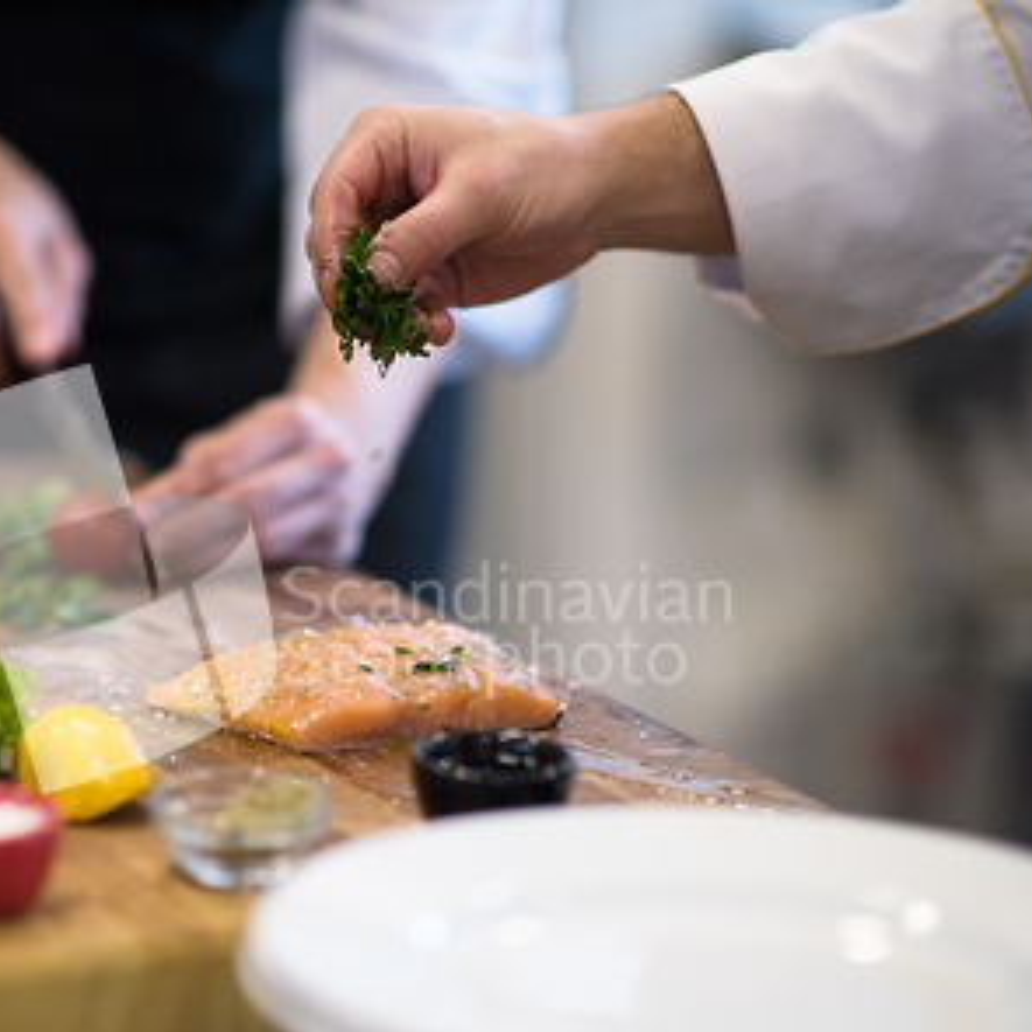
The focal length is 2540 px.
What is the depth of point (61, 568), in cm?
120.2
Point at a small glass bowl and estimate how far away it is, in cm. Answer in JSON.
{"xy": [229, 841], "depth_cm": 86.9}
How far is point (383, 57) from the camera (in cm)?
162.9
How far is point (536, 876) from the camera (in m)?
0.815
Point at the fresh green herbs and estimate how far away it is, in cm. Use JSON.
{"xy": [376, 309], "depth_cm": 107.3}
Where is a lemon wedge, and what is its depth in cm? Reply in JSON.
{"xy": [82, 760], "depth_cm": 93.3}
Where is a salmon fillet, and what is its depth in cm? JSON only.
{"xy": [362, 687], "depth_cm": 109.5}
